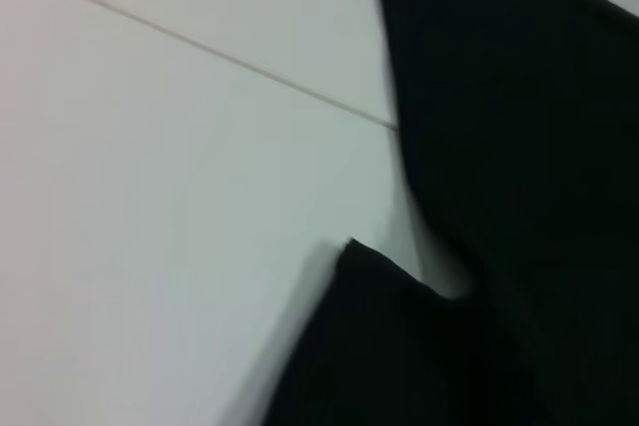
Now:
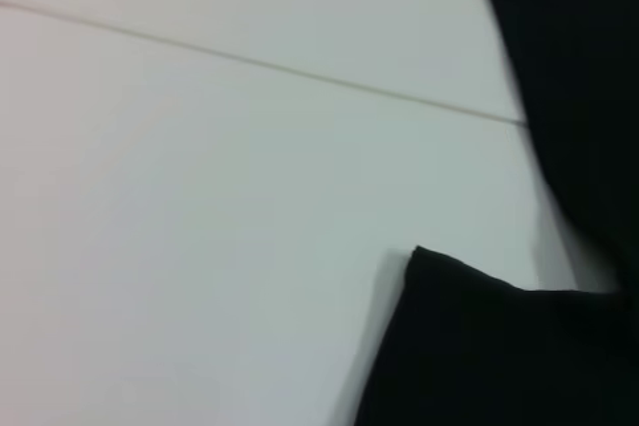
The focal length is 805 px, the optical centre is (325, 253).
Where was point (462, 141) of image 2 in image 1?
[330, 132]
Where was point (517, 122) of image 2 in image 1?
[389, 125]
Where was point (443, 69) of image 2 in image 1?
[323, 60]
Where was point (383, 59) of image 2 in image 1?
[263, 37]
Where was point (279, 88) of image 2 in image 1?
[144, 42]
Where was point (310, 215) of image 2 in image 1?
[154, 175]
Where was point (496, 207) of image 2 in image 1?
[354, 202]
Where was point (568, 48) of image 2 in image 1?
[450, 66]
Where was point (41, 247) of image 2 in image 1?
out of view
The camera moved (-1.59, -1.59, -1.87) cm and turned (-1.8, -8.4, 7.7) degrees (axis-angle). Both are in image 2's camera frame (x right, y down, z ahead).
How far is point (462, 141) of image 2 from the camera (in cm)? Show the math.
Match in image 1: (330, 132)
Lens distortion: small
Without the rotation = (330, 132) rotated by (1.8, 8.4, -7.7) degrees = (431, 97)
Disparity in y = 97 − 141 = -44 px
Pixels from centre = 97 − 253 = -156 px
Depth = (focal length × move down − pixels from centre × move ahead) ÷ disparity = (805 × (-1.59) − (-156) × (-1.87)) ÷ (-44) = (-1279.95 − 291.72) ÷ (-44) = -1571.67 ÷ (-44) = 35.7 cm
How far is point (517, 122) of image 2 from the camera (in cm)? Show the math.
Match in image 1: (389, 125)
Lens distortion: small
Without the rotation = (389, 125) rotated by (1.8, 8.4, -7.7) degrees = (490, 80)
Disparity in y = 80 − 122 = -42 px
Pixels from centre = 80 − 253 = -173 px
Depth = (focal length × move down − pixels from centre × move ahead) ÷ disparity = (805 × (-1.59) − (-173) × (-1.87)) ÷ (-42) = (-1279.95 − 323.51) ÷ (-42) = -1603.46 ÷ (-42) = 38.2 cm
